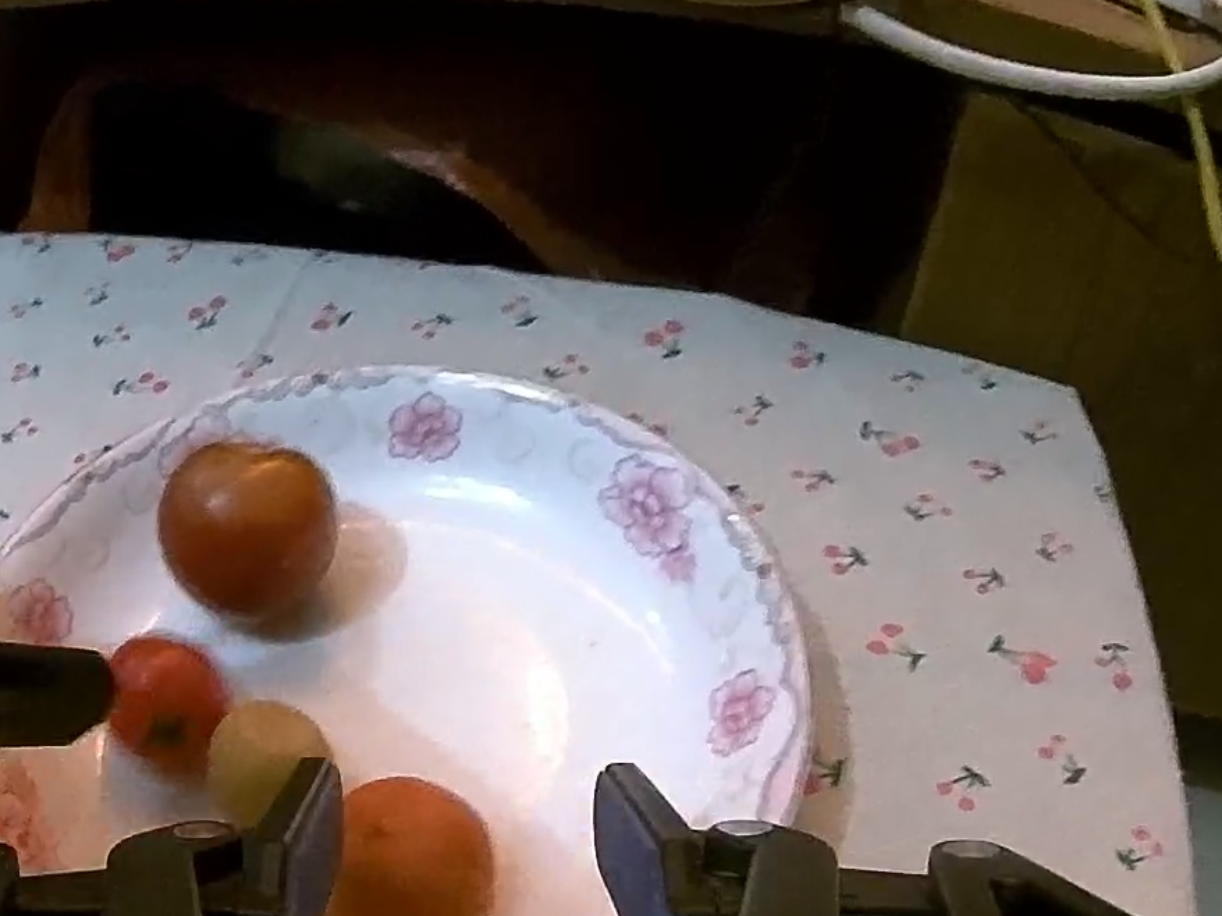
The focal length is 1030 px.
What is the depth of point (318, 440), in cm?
26.5
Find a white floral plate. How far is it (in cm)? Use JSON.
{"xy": [547, 600], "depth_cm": 24.2}
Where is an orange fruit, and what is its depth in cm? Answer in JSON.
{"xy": [415, 883], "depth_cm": 16.8}
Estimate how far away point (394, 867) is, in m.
0.17
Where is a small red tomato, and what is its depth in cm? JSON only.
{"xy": [169, 707], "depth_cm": 19.9}
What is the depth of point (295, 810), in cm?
12.3
